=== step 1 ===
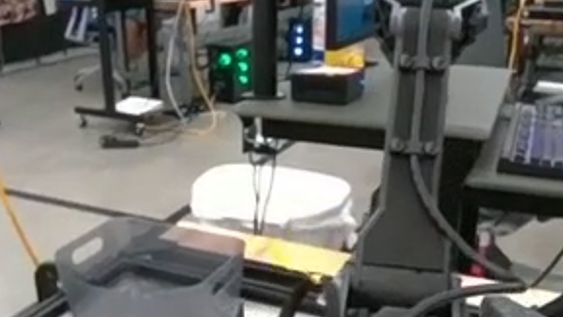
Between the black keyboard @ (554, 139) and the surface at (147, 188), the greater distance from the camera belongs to the surface at (147, 188).
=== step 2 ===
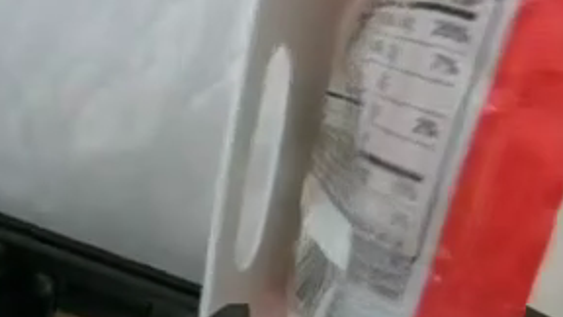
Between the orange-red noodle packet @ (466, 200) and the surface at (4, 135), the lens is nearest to the orange-red noodle packet @ (466, 200).
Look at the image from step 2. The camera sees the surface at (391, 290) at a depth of 0.09 m.
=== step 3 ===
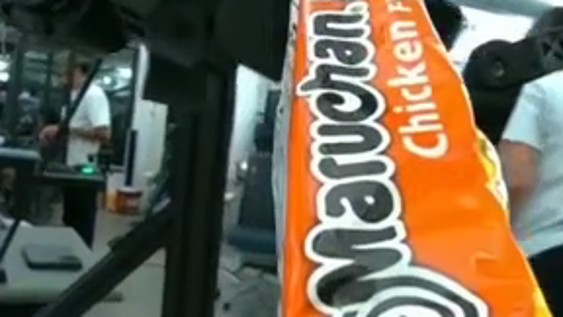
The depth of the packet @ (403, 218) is 0.08 m.
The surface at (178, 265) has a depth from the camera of 0.50 m.
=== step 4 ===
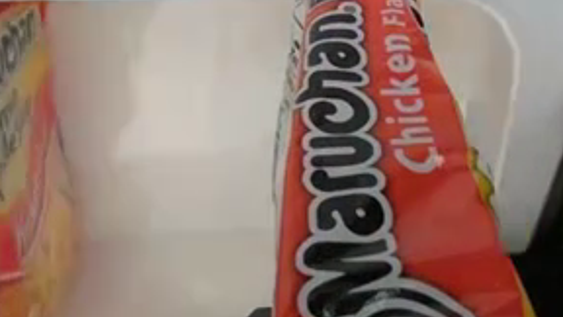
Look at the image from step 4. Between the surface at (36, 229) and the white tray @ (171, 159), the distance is 0.07 m.
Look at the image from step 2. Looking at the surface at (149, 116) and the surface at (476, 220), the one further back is the surface at (149, 116).
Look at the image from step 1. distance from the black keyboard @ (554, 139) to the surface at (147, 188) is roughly 2.56 m
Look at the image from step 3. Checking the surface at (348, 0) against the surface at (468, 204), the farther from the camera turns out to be the surface at (348, 0).
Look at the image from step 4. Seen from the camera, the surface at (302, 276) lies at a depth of 0.07 m.
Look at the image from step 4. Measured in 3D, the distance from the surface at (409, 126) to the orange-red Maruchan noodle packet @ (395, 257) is 0.02 m.
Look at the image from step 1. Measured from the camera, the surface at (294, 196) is 1.79 m away.
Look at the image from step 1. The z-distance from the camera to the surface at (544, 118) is 1.30 m.
